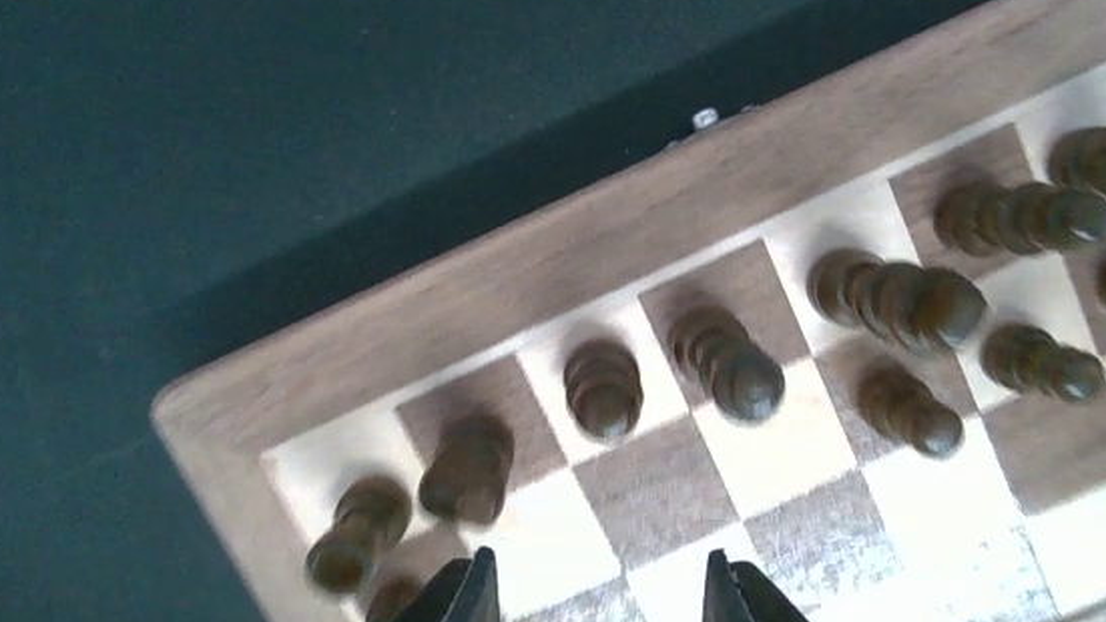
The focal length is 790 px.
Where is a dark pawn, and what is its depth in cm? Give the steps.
Pixel: (1022, 358)
Edges: (986, 340), (1096, 393)
Apparent size = √((1096 − 986)² + (393 − 340)²) = 122 px
Real size ≈ 2.7 cm
Depth = focal length × real size ÷ apparent size = 790 × 2.7 ÷ 122 = 17.5 cm
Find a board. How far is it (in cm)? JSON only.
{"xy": [1026, 588], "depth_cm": 19.0}
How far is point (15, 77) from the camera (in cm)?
18.9
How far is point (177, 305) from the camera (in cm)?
19.9
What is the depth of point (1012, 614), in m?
0.191
